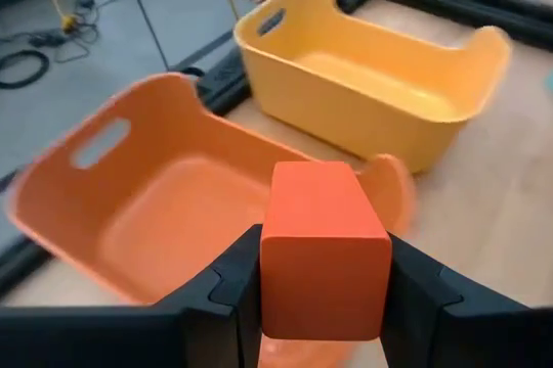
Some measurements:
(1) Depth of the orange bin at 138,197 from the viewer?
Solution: Its depth is about 266 mm.
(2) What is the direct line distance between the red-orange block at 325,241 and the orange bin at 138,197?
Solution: The distance is about 228 mm.
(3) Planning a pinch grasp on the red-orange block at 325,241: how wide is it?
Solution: The red-orange block at 325,241: about 30 mm.
